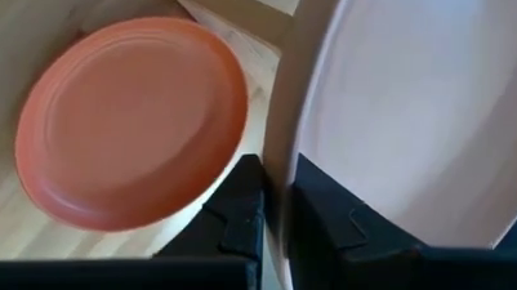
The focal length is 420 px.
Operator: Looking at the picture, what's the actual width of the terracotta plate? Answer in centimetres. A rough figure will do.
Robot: Just about 19 cm.
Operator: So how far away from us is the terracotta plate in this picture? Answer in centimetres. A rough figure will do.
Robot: That's 36 cm.
